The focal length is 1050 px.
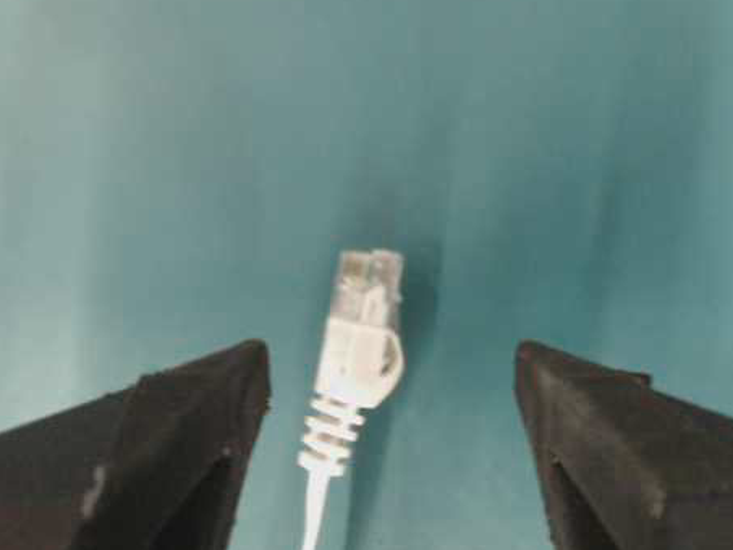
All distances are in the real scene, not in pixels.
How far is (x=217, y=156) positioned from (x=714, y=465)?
11.8cm

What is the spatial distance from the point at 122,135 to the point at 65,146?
0.010m

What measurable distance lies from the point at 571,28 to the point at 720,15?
0.025 meters

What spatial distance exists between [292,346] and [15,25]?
7.5 cm

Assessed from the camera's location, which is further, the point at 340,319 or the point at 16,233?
the point at 16,233

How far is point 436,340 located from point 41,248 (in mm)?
72

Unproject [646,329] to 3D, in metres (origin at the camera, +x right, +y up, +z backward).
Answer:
(0.048, -0.009, -0.179)

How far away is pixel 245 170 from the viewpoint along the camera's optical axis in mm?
186

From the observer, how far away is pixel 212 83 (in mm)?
187

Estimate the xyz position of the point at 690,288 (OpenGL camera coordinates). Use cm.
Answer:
(5.5, -0.2, -17.8)

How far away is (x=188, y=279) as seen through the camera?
0.615ft

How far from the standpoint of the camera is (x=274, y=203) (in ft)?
0.610

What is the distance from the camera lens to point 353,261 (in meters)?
0.175

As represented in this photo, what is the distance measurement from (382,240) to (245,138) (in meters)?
0.030

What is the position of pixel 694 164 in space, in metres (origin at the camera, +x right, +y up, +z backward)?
(0.056, 0.019, -0.178)

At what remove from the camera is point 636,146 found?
0.179 meters

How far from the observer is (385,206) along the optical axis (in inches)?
7.24

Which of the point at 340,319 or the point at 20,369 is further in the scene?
the point at 20,369

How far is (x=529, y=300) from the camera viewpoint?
18.1 cm

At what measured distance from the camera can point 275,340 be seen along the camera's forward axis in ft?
0.609
